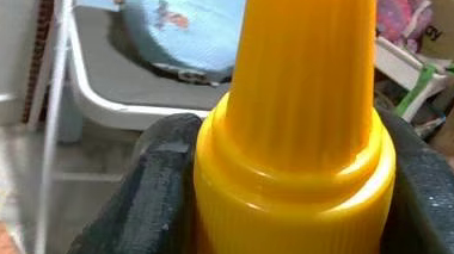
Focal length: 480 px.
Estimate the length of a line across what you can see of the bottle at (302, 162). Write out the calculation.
Physical size ≈ 2.9 cm
Endpoints: (195, 153), (395, 170)
Size in pixels = sqrt((395 - 195)^2 + (170 - 153)^2) = 201 px
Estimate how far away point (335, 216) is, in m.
0.06
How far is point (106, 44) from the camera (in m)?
0.91
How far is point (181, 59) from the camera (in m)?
0.87
